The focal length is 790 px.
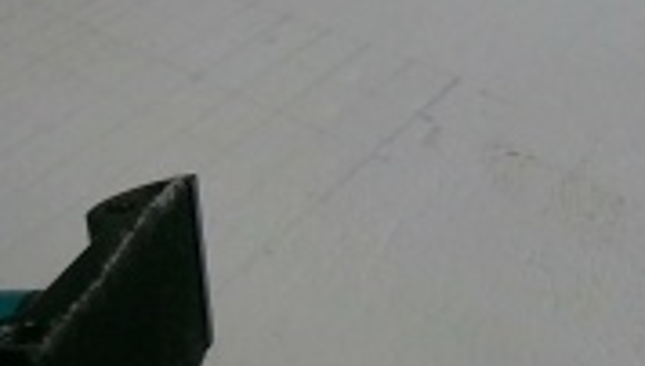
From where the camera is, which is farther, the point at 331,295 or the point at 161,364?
the point at 331,295

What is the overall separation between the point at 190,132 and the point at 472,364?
12.4cm

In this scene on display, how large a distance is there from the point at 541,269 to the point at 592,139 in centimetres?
5.7

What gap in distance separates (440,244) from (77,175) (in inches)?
4.46

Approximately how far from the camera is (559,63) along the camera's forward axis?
0.873 feet

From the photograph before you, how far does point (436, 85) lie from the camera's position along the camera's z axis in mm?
264

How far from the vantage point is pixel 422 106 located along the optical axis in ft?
0.838

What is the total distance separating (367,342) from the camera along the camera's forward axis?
18.8cm

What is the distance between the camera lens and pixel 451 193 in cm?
22.2

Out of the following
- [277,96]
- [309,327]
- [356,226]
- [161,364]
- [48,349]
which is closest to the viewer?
[48,349]

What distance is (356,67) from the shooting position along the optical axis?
0.906 ft

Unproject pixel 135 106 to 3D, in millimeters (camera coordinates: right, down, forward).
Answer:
(-61, -25, 272)

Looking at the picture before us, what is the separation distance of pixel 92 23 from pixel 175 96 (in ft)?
0.219

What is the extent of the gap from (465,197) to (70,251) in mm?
110

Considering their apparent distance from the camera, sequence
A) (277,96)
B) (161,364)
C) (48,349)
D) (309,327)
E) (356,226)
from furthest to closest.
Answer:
1. (277,96)
2. (356,226)
3. (309,327)
4. (161,364)
5. (48,349)

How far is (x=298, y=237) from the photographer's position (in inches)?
8.55

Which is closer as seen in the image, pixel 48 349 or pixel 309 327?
pixel 48 349

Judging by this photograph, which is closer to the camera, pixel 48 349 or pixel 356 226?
pixel 48 349

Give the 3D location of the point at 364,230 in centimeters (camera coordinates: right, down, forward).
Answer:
(1.2, 1.3, 21.6)

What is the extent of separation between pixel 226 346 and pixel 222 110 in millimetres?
97

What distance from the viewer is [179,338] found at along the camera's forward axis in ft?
0.308

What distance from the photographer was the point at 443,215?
217mm

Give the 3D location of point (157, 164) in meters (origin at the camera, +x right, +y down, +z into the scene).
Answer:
(-0.049, -0.005, 0.248)
